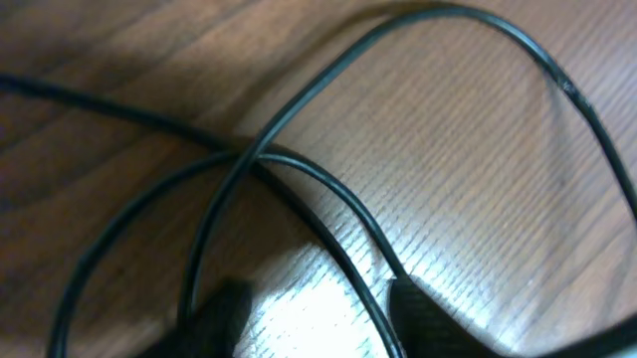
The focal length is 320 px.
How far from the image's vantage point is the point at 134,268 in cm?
10.6

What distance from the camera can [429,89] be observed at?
0.13 meters

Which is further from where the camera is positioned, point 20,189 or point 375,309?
point 375,309

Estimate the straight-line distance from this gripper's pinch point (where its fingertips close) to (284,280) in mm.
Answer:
27

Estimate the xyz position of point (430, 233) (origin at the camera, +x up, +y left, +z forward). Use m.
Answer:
(-0.022, -0.046, 0.135)

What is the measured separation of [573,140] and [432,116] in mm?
79

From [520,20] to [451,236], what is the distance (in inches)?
3.92

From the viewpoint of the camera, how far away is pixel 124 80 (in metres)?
0.10

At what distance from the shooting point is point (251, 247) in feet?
0.38

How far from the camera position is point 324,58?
11.8 cm

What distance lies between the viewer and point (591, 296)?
0.533ft

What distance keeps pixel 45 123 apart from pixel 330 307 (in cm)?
11.3

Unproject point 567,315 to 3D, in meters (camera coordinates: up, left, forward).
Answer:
(-0.068, -0.123, 0.159)

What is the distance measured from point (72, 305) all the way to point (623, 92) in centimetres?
25.1

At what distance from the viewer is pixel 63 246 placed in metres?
0.10

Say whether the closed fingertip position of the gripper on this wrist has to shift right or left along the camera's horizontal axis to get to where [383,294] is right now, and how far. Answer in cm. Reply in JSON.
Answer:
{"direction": "right", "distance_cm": 2.6}

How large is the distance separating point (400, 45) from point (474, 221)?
8.1 cm

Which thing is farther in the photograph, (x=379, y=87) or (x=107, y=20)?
(x=379, y=87)

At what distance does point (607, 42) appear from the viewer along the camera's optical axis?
0.15m

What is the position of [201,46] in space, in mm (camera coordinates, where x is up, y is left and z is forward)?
(44, 40, 107)

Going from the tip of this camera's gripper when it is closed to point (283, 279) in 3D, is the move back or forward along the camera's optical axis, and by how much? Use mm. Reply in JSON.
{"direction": "forward", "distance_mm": 24}

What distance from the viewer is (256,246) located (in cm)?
11.6

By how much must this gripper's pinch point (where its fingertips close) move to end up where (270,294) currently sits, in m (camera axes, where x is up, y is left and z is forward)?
(-0.009, 0.018, 0.023)

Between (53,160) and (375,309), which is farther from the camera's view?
(375,309)
